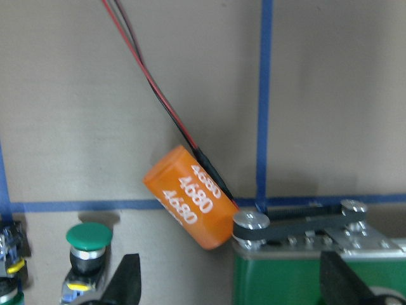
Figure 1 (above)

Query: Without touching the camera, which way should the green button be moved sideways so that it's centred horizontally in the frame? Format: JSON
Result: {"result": "right"}
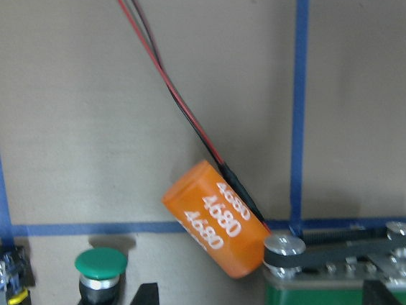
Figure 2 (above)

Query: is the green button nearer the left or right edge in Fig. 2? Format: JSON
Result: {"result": "left"}
